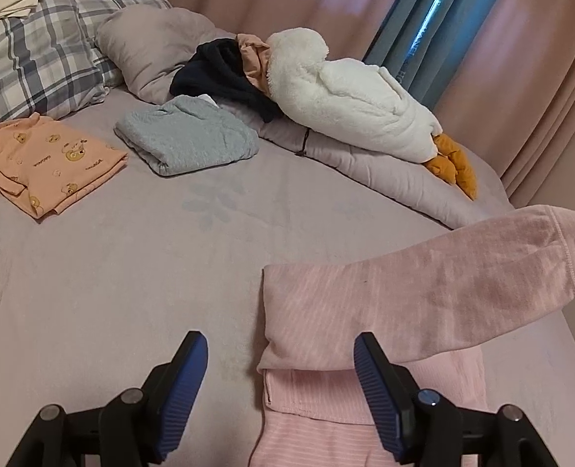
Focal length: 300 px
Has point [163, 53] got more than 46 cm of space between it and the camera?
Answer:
yes
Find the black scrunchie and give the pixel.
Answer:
no black scrunchie in this image
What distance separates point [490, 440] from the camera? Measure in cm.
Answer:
5.4
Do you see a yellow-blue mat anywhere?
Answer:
no
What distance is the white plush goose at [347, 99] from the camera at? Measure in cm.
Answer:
57.9
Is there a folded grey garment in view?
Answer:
yes
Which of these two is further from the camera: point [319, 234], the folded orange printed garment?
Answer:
point [319, 234]
